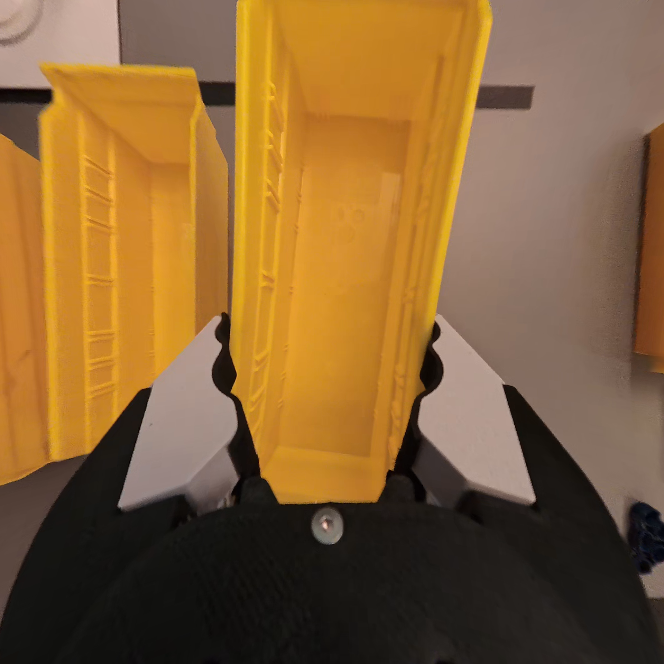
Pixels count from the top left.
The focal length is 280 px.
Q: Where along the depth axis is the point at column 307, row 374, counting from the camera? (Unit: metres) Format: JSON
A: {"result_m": 0.226}
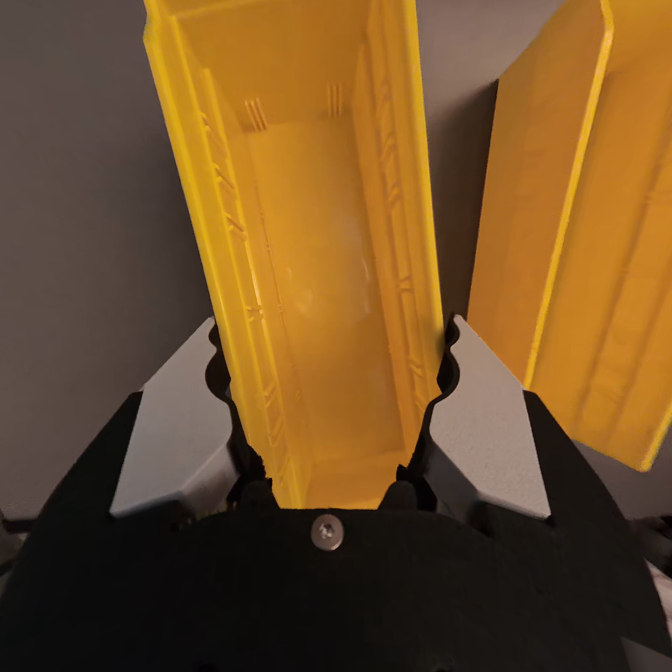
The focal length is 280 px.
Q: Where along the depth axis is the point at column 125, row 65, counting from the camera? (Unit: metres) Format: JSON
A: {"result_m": 0.188}
